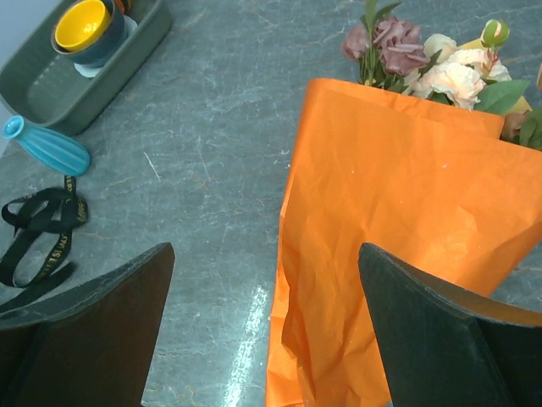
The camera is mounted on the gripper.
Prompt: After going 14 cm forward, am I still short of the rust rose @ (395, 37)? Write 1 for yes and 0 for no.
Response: 1

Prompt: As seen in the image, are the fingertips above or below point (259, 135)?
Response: below

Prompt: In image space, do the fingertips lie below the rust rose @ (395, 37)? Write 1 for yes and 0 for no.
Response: 1

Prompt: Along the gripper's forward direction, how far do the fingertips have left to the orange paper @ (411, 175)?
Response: about 0.135 m

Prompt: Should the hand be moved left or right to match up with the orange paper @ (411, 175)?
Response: right

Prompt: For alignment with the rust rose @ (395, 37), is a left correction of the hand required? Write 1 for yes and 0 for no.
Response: 0

